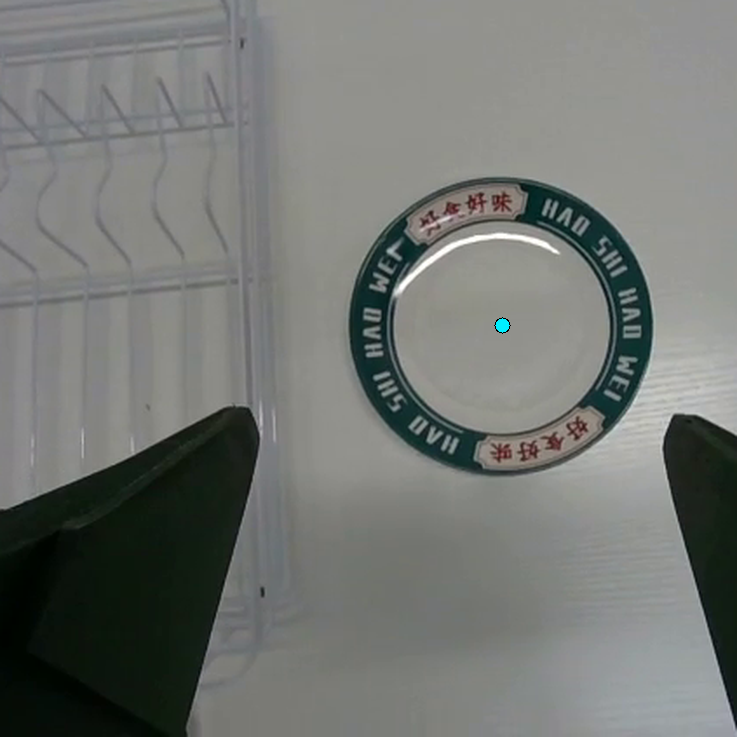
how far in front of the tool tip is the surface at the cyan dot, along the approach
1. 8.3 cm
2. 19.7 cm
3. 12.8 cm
2
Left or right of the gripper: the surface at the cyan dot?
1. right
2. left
1
